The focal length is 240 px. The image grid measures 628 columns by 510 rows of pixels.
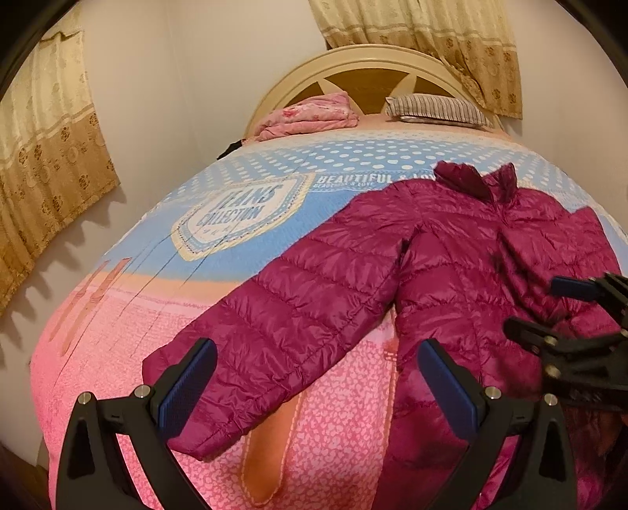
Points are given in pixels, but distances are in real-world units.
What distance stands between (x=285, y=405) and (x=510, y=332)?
0.593 feet

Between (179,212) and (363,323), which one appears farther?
(179,212)

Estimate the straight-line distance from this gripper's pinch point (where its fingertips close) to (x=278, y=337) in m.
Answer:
0.097

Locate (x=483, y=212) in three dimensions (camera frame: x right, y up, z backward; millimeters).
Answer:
(261, 91, -304)

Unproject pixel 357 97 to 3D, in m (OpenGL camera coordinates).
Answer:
(0.273, 1.139, -1.283)

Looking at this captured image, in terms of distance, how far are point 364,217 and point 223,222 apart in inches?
11.41

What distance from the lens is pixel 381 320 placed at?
22.9 centimetres

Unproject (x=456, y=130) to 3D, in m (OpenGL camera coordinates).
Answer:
(0.711, 0.712, -0.919)

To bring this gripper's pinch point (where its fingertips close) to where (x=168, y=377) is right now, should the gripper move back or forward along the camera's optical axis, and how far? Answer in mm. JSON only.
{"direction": "back", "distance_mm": 59}

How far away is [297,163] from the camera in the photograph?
2.218 feet

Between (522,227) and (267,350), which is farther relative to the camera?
(522,227)

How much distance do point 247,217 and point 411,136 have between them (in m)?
0.760

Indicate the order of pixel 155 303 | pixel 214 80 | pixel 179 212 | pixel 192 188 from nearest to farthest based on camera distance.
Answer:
1. pixel 155 303
2. pixel 179 212
3. pixel 192 188
4. pixel 214 80

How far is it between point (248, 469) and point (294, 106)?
4.772 feet

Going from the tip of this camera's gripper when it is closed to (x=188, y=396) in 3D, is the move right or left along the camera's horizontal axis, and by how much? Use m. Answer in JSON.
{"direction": "left", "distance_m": 0.049}

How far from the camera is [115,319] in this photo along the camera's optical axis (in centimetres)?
28.7

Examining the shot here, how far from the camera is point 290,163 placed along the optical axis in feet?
2.264

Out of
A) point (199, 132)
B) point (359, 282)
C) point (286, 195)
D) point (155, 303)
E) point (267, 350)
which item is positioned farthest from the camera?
point (199, 132)

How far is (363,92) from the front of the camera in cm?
124.7

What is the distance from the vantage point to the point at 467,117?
93.3 centimetres

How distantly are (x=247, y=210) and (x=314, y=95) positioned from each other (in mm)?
1366

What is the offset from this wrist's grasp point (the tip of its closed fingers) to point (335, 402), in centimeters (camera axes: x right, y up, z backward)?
(1.6, -7.1, -4.4)

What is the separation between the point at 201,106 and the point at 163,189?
800 mm

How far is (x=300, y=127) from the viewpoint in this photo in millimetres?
1084

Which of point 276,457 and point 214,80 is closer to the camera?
point 276,457

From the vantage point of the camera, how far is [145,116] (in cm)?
111.5

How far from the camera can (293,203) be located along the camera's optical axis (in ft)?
1.470
